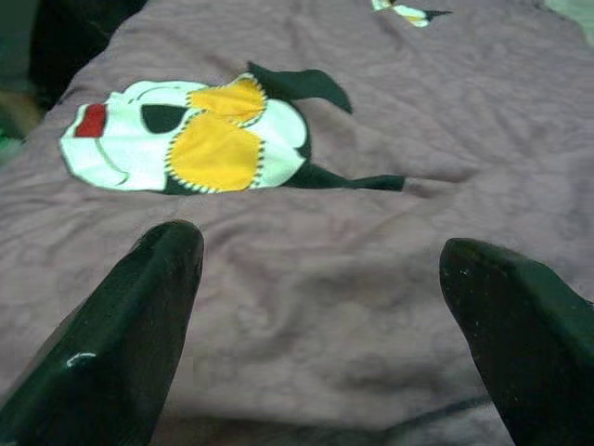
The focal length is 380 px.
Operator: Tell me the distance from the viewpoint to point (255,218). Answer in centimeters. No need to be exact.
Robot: 18 centimeters.
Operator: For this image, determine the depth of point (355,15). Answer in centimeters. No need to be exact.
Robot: 50 centimeters.
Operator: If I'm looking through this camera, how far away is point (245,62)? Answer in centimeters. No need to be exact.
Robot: 37 centimeters.
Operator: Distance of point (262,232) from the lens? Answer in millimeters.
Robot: 169 millimeters.
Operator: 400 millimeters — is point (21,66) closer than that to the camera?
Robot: No.
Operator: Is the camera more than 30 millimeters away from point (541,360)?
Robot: Yes.
